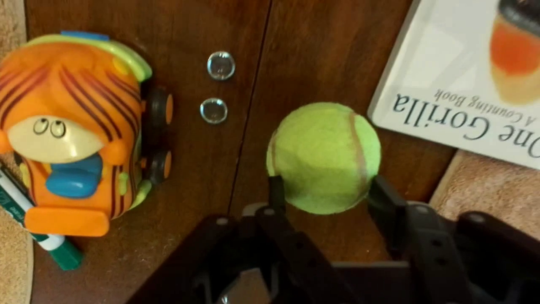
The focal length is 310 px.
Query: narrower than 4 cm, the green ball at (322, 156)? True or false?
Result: false
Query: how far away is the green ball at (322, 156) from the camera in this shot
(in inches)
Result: approximately 5.8 in
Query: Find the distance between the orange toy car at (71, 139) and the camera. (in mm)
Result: approximately 164 mm
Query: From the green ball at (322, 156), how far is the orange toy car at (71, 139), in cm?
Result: approximately 13.1 cm
